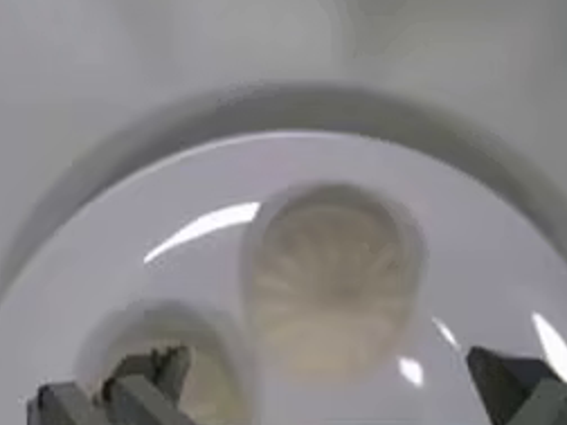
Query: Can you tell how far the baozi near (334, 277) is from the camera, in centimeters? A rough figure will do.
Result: 35 cm
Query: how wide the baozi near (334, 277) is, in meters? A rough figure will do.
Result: 0.08 m
